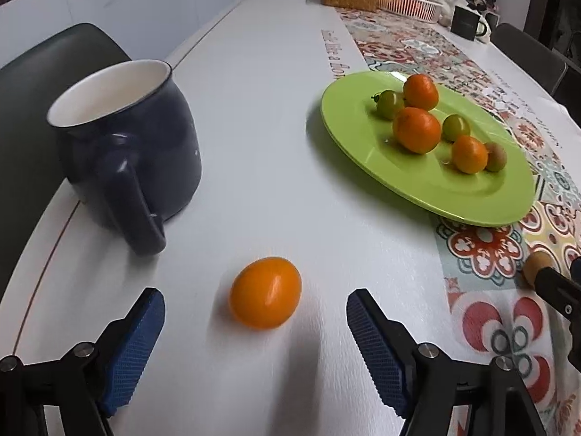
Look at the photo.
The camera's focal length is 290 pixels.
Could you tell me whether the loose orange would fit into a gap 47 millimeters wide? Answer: yes
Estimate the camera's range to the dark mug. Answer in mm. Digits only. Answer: 125
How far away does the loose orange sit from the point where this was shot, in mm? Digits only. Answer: 122
